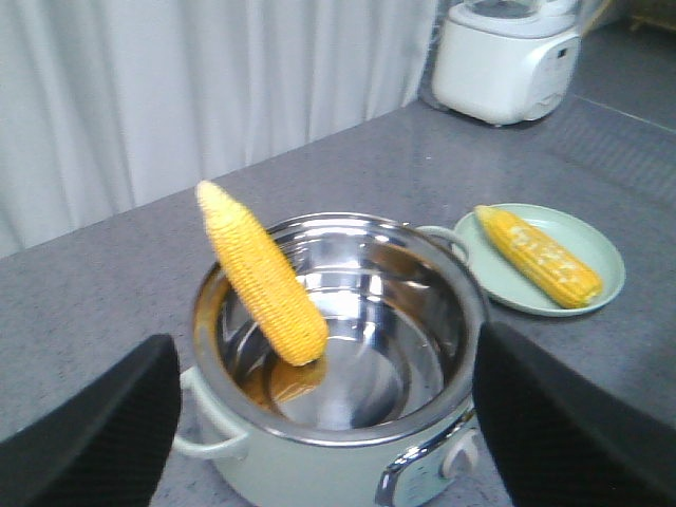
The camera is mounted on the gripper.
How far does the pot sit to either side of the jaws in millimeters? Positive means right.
+64
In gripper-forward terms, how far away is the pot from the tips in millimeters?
282
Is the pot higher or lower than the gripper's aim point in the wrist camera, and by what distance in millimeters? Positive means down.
+240
